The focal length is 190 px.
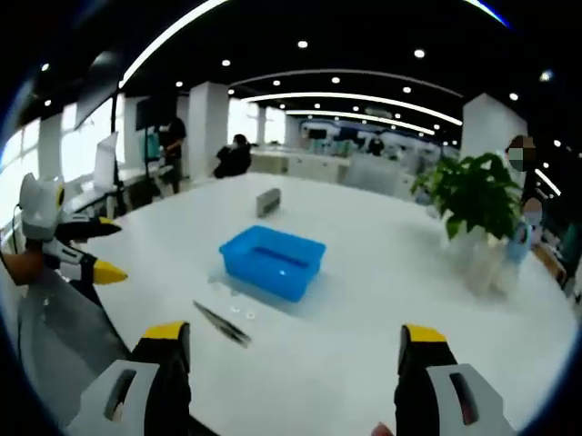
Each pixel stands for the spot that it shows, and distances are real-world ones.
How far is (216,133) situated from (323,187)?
3554mm

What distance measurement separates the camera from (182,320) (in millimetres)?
239

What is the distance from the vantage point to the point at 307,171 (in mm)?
2711

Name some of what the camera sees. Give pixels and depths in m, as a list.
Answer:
- container (274, 262): 0.397 m

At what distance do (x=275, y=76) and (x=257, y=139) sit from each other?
2.375 m

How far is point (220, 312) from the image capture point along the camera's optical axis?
10.59 inches

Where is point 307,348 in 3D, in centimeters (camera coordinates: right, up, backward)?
(1.9, -15.8, -22.6)

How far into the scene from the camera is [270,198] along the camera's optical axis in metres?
0.607

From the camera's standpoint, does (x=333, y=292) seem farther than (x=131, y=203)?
No

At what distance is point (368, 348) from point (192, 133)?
442.5 centimetres

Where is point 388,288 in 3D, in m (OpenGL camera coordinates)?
(0.188, -0.113, -0.338)

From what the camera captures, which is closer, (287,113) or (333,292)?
(333,292)

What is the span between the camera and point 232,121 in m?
4.430

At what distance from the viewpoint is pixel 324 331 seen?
0.824 feet

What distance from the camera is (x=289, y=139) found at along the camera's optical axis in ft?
17.375

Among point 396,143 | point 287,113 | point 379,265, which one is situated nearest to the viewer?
point 379,265

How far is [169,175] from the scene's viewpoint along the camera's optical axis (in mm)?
2007

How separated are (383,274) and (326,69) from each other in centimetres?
372.0
